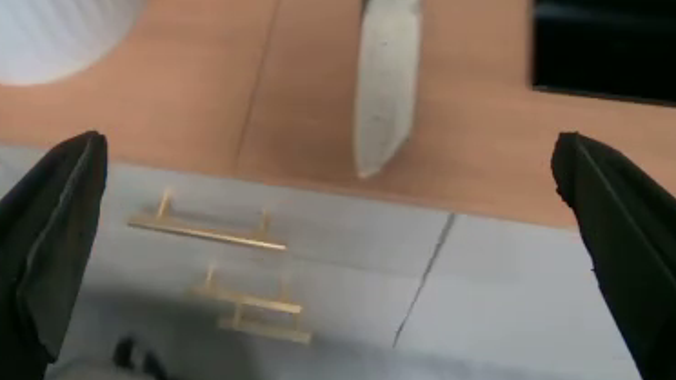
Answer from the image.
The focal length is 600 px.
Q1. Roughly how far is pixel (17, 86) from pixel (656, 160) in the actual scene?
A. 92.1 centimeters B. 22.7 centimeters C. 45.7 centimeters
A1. C.

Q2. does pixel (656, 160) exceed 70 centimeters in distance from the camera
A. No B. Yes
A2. A.

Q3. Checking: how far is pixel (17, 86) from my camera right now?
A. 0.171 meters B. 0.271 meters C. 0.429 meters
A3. C.

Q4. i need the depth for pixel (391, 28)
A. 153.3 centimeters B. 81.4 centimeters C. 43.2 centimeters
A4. C.

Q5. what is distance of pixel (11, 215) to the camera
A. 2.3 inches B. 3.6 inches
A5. B.

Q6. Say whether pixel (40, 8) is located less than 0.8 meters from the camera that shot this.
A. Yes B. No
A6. A.

